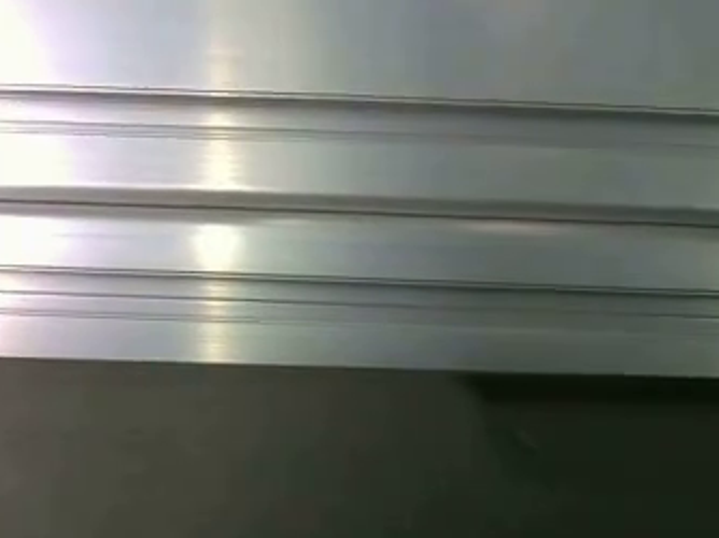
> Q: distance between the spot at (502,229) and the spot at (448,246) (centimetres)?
1.3 cm
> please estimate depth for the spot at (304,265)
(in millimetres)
195 mm
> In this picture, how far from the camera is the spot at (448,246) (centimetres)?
19.0 cm
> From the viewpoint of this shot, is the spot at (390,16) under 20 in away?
Yes
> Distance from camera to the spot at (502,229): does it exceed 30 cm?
No
